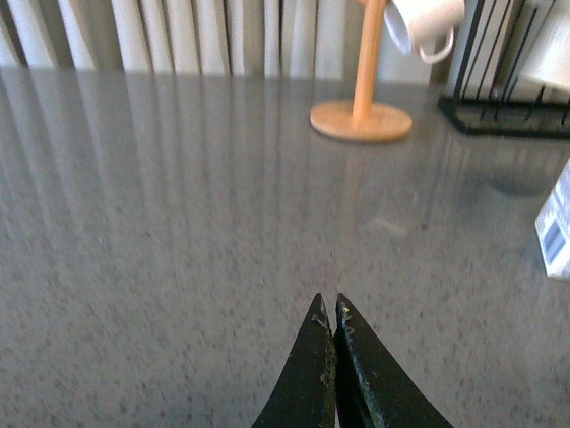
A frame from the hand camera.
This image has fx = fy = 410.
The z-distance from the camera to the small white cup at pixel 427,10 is 42.2 cm.
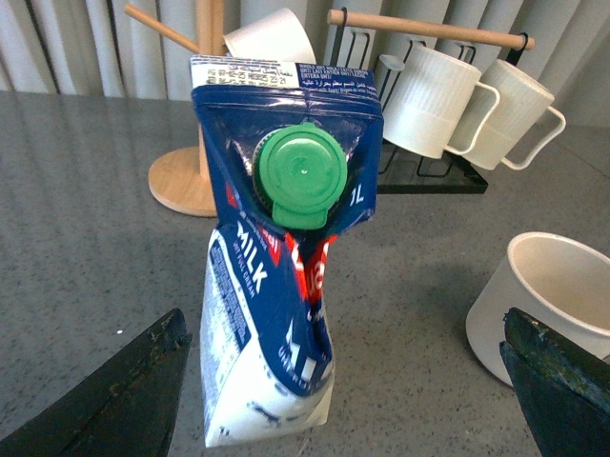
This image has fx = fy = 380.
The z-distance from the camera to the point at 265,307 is 15.3 cm.
